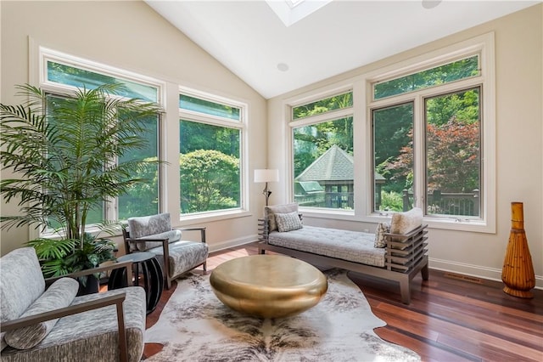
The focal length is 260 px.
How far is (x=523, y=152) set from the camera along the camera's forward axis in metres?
2.87

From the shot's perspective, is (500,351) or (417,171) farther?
(417,171)

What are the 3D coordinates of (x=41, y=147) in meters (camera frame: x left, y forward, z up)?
(2.08, 2.31, 0.30)

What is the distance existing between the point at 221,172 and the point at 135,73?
2115 millimetres

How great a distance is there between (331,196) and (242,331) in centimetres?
316

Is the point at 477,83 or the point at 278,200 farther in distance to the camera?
the point at 278,200

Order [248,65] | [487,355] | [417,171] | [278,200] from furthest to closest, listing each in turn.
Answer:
1. [278,200]
2. [248,65]
3. [417,171]
4. [487,355]

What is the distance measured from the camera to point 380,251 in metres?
2.82

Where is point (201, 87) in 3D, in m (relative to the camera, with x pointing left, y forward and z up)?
(1.22, 4.45, 1.63)

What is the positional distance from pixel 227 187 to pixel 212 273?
274 cm

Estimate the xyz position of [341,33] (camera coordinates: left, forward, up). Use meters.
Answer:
(-1.00, 3.64, 2.10)

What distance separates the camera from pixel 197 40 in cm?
429

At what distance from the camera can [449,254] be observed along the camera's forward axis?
3391mm

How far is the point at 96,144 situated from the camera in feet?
8.27

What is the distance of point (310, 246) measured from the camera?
3.38m

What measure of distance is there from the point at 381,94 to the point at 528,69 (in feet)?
5.48

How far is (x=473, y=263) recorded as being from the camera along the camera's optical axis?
3.21 m

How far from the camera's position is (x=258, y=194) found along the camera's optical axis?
546 cm

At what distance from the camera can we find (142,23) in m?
3.75

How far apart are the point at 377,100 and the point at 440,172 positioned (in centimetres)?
145

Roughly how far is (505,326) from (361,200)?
90.0 inches

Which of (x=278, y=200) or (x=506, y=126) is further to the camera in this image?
(x=278, y=200)

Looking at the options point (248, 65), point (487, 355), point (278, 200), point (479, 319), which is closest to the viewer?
point (487, 355)
